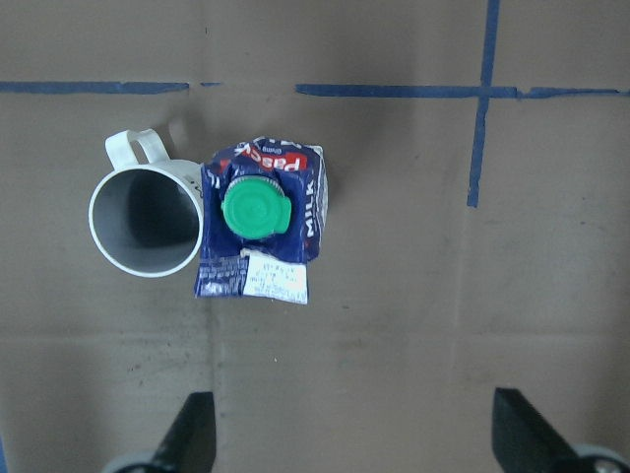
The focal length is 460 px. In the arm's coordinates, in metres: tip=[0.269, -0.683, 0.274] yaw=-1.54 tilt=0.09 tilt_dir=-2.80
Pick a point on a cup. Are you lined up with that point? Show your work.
Cup: pixel (145, 214)
Going straight down, the gripper lands at: (324, 244)
Error right in the image ~ -0.158 m
Error up in the image ~ 0.036 m
Image right, in the arm's axes = (cos(yaw), sin(yaw)) = (cos(-1.54), sin(-1.54)) = (0.031, -1.000)
Image up, in the arm's axes = (-sin(yaw), cos(yaw)) = (1.000, 0.031)
Move = error right * image right + error up * image up = -0.158 * (0.031, -1.000) + 0.036 * (1.000, 0.031) = (0.031, 0.159) m
Target = tip + move = (0.269, -0.683) + (0.031, 0.159) = (0.300, -0.524) m
Length of the move = sqrt(0.031**2 + 0.159**2) = 0.162 m
Lined up (within 0.02 m)? 0.162 >= 0.02, so no
